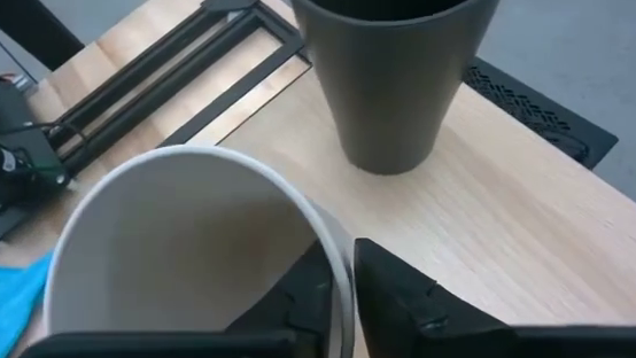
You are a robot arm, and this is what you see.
closest to cam between the spot at pixel <556, 185> and the spot at pixel <460, 39>?
spot at pixel <460, 39>
Find the black tumbler. Give the pixel, then the depth in mm.
<396, 60>, 127 mm
What's the z-distance of the spot at pixel <105, 243> from the camera? (in mm) Number only.
126
